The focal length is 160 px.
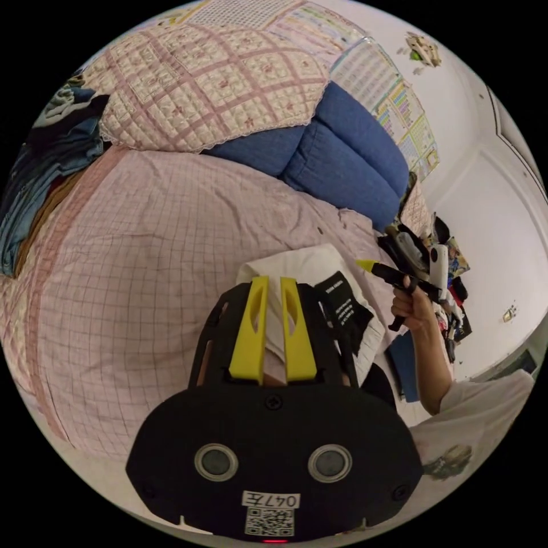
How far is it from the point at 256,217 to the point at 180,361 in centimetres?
48.8

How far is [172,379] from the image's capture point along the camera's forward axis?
0.200 meters

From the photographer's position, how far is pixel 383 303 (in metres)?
0.706

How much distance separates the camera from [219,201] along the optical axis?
49.2 centimetres

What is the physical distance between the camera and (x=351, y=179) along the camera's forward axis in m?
0.930

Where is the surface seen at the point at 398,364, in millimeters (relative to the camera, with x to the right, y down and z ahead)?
(1689, 1173, 1665)

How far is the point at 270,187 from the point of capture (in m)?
0.740

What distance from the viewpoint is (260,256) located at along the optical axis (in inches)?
17.53

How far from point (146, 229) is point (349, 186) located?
1197 mm

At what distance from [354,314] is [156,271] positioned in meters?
0.509

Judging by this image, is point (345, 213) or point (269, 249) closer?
point (269, 249)

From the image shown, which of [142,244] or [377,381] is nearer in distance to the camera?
[142,244]

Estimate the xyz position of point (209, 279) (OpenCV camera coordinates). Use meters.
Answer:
(-0.148, -0.002, 0.333)

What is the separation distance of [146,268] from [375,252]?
1.353 metres

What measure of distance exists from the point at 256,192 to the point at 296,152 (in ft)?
1.511

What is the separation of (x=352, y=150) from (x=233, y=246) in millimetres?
1141

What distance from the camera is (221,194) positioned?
1.668 feet

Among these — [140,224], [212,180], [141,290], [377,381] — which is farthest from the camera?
[212,180]

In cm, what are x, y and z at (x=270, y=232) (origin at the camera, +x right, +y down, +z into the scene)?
(-2.1, -16.1, 53.2)

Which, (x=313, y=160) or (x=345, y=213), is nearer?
(x=313, y=160)

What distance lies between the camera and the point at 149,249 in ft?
0.955

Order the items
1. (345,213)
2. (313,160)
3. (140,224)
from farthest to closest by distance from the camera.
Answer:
1. (345,213)
2. (313,160)
3. (140,224)

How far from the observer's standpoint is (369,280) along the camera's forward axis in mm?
747
